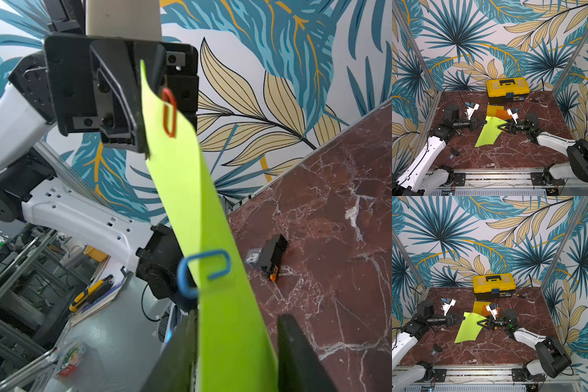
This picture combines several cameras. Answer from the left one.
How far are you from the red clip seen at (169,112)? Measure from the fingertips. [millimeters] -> 78 mm
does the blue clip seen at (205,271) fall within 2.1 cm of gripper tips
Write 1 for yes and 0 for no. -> 0
